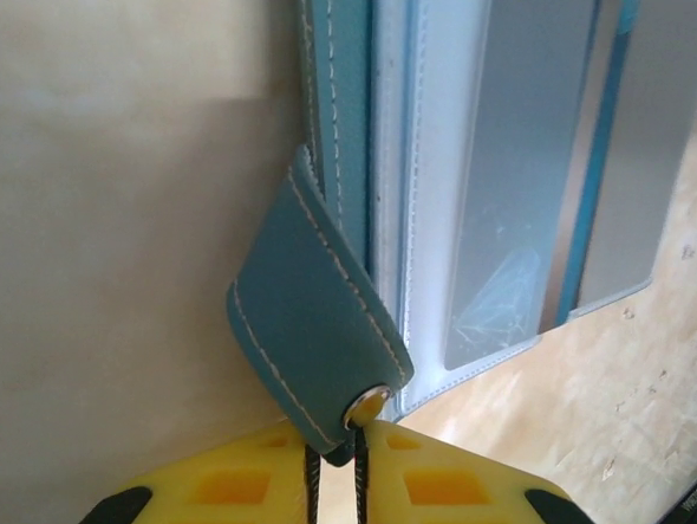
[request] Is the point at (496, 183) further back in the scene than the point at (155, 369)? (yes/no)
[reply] Yes
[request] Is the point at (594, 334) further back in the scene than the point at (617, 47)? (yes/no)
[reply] Yes
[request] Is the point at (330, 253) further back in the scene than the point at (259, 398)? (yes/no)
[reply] No
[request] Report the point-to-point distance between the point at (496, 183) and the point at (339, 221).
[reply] About 3.9 cm
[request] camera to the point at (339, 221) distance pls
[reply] About 7.8 cm
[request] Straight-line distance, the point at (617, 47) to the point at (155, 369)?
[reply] About 12.5 cm
